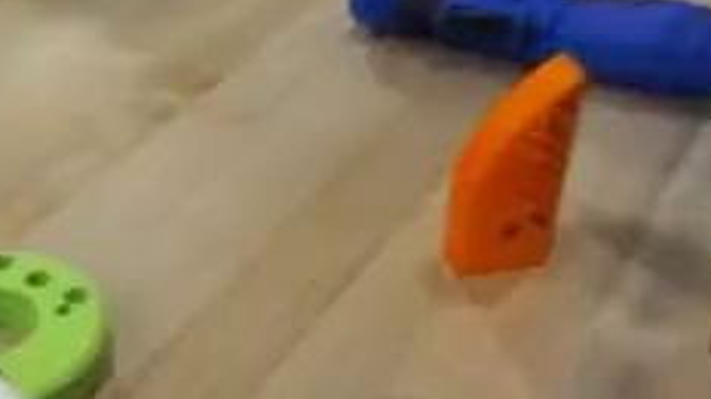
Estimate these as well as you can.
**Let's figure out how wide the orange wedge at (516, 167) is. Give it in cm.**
4.1 centimeters or so.

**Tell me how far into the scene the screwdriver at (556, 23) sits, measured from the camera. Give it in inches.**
22.0 inches or so.

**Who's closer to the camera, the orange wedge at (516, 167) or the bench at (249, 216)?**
Going with the orange wedge.

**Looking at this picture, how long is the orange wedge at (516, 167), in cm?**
About 8.5 centimeters.

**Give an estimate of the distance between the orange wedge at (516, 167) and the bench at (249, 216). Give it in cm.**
Straight line: 12.0 centimeters.

